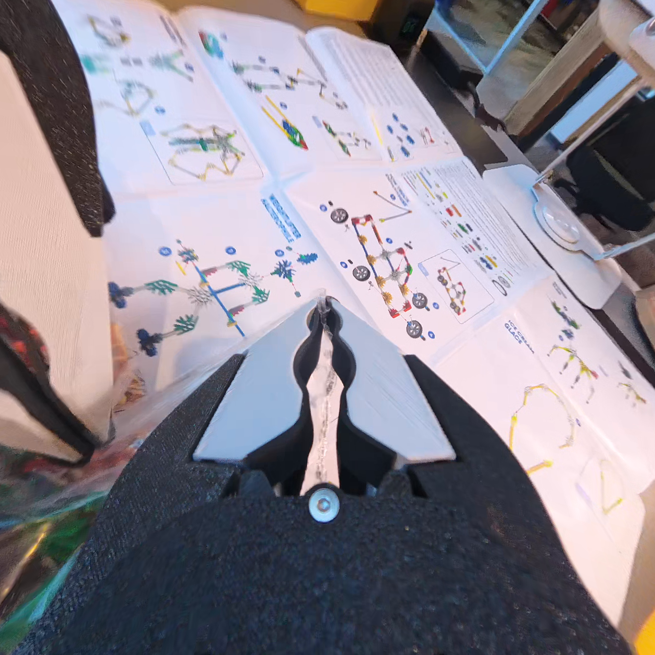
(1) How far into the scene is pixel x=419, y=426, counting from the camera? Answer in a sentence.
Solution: In this image, the depth of pixel x=419, y=426 is roughly 0.071 m.
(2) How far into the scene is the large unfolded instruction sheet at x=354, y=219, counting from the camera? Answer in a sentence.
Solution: In this image, the depth of the large unfolded instruction sheet at x=354, y=219 is roughly 0.241 m.
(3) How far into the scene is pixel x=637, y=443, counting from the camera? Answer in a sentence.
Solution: In this image, the depth of pixel x=637, y=443 is roughly 0.258 m.
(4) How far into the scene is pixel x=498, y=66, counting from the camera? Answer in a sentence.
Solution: In this image, the depth of pixel x=498, y=66 is roughly 2.978 m.
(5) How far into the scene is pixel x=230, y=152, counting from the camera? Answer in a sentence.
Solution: In this image, the depth of pixel x=230, y=152 is roughly 0.216 m.
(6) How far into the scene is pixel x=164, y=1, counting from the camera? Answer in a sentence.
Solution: In this image, the depth of pixel x=164, y=1 is roughly 0.267 m.
